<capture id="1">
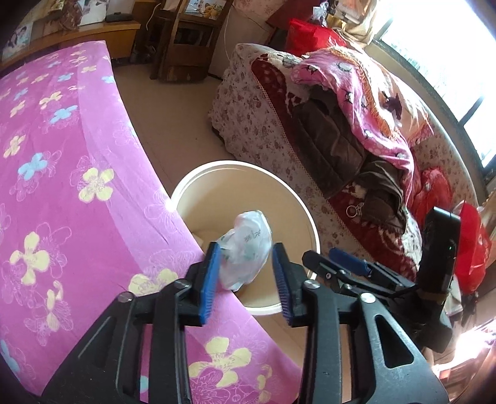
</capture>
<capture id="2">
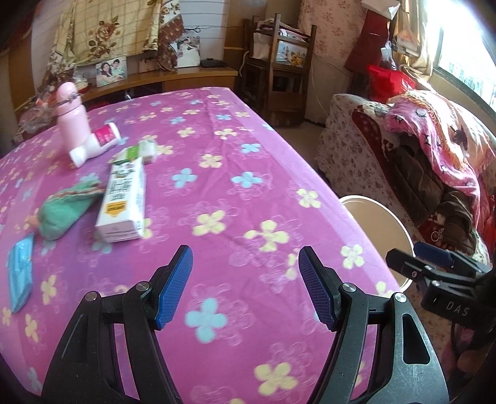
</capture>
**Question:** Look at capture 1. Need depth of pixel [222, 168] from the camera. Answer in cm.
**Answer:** roughly 33.5 cm

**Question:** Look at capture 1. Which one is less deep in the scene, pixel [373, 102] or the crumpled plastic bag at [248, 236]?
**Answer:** the crumpled plastic bag at [248, 236]

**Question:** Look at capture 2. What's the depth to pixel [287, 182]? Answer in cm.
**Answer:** roughly 29.3 cm

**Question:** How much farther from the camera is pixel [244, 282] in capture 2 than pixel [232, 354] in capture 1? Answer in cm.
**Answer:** 7.0 cm

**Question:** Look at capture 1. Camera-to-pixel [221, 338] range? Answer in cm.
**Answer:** roughly 11.7 cm

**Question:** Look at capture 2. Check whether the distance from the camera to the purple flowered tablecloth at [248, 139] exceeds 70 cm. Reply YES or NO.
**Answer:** NO

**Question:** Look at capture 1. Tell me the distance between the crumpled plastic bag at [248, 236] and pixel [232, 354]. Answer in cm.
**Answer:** roughly 9.5 cm

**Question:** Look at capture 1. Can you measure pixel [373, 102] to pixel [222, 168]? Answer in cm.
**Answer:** roughly 56.0 cm

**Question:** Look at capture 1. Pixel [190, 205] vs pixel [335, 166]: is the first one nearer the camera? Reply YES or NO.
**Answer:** YES

